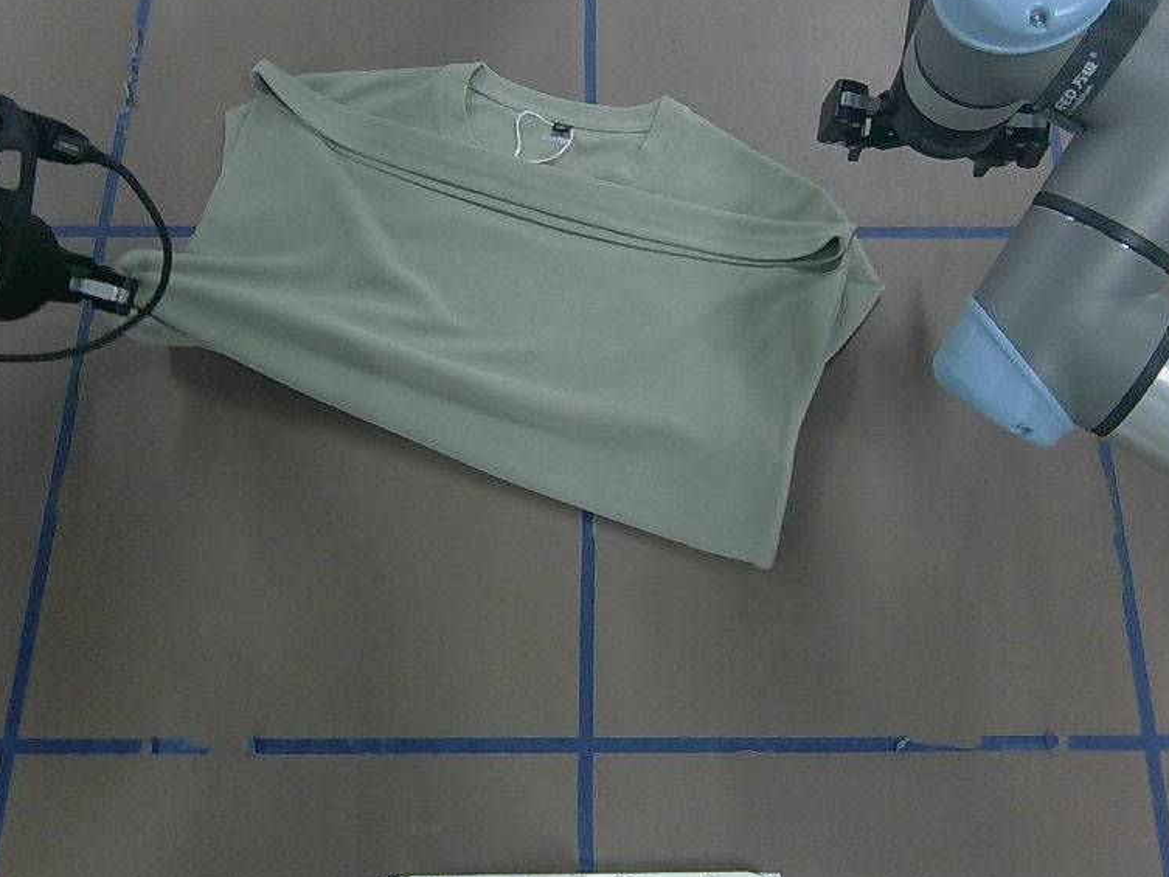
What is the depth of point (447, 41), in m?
0.964
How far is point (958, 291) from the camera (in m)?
0.889
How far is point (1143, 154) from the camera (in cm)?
50.8
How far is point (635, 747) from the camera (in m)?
0.760
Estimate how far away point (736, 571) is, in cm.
79.9
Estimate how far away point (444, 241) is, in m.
0.871
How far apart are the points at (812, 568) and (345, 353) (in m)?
0.387
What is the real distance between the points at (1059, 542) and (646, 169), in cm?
43.7
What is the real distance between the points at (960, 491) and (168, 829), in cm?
61.2
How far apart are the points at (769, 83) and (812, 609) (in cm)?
45.3
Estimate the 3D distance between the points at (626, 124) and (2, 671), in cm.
63.2
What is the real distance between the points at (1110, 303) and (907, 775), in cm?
39.6
